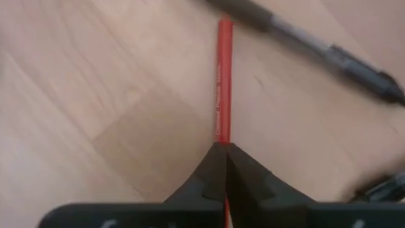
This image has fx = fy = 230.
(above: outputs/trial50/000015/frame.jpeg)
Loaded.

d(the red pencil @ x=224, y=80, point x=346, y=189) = 8.7 cm
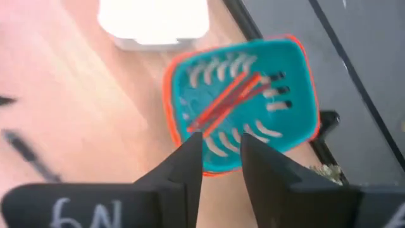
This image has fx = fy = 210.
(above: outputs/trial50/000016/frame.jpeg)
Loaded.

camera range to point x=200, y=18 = 28.7 cm
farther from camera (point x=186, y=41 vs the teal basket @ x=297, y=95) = the teal basket @ x=297, y=95
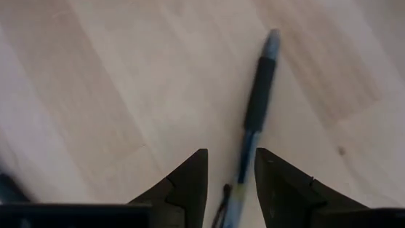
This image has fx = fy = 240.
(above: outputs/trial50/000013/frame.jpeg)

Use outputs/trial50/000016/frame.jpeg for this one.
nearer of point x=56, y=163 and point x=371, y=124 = point x=56, y=163
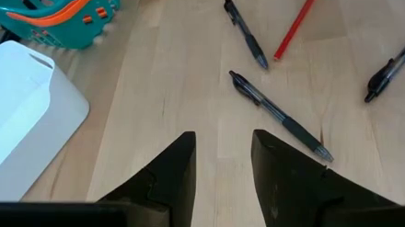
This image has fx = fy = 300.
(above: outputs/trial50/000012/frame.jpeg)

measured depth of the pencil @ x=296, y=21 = 35.4 cm
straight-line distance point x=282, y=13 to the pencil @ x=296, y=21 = 2.4 cm
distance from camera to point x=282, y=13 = 36.9 cm
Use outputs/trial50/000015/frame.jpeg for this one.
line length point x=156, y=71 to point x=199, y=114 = 3.0 cm
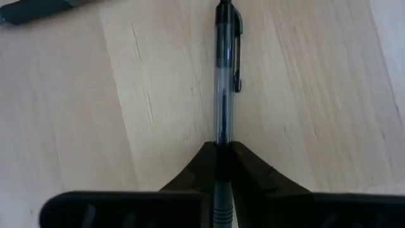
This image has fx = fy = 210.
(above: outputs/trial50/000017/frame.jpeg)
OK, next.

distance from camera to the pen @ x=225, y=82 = 8.5 cm
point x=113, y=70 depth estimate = 9.1 cm
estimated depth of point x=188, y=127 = 8.8 cm
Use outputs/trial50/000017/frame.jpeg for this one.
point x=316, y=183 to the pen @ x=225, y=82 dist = 5.6 cm
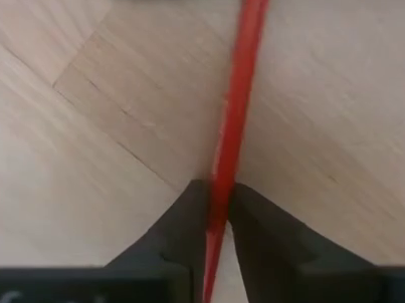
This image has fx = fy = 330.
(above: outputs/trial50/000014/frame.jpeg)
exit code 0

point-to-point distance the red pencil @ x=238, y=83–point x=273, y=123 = 1.4 cm
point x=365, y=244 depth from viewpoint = 9.3 cm
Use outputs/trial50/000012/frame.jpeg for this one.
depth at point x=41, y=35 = 43.9 cm
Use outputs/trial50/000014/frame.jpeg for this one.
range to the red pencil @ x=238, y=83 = 7.7 cm
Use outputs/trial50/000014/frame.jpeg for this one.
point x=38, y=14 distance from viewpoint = 7.5 cm
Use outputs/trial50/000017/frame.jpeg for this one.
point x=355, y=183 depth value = 8.1 cm
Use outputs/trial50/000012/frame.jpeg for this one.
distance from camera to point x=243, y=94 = 32.5 cm
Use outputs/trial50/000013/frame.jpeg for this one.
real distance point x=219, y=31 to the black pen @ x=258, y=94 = 4.3 cm
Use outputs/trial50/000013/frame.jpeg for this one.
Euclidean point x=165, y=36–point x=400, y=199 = 15.9 cm
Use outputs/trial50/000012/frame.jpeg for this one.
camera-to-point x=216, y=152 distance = 30.0 cm
